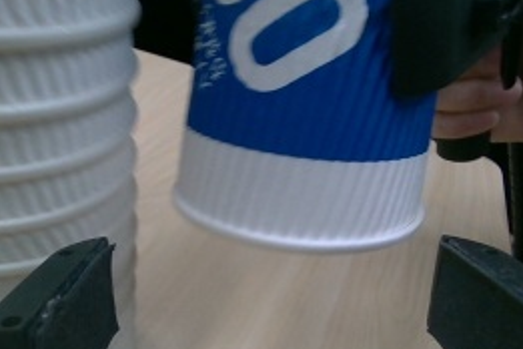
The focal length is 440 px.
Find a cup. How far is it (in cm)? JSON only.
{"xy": [305, 153], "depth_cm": 10.1}
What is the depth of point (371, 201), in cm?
10.6
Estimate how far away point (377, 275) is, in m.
0.285
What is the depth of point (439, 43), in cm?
9.2
